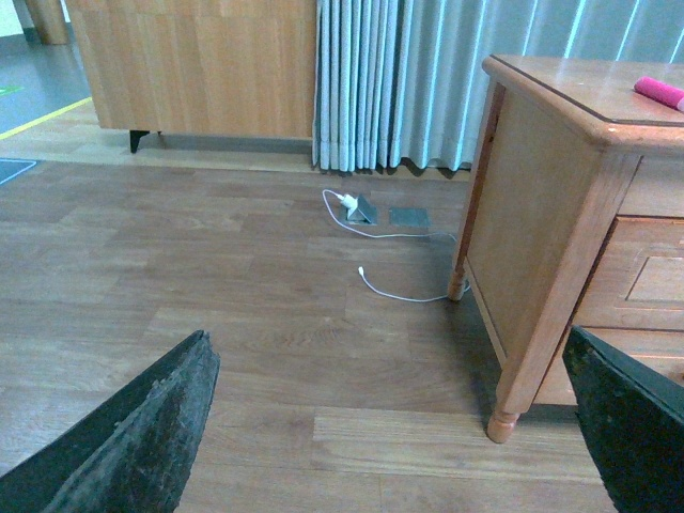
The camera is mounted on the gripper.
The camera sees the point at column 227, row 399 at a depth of 75.0 centimeters.
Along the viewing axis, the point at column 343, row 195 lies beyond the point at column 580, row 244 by 101.9 centimeters.
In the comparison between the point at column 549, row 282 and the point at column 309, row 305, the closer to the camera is the point at column 549, row 282.
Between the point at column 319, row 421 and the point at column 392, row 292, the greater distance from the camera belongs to the point at column 392, row 292.
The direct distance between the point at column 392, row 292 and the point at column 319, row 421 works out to 40.1 centimeters.
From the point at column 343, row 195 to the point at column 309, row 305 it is 60.1 centimeters.
